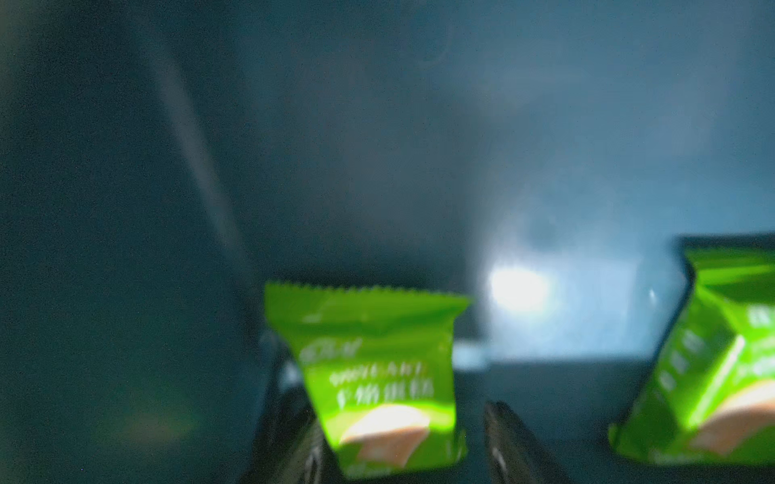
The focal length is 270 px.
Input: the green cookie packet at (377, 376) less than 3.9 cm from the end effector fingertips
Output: Yes
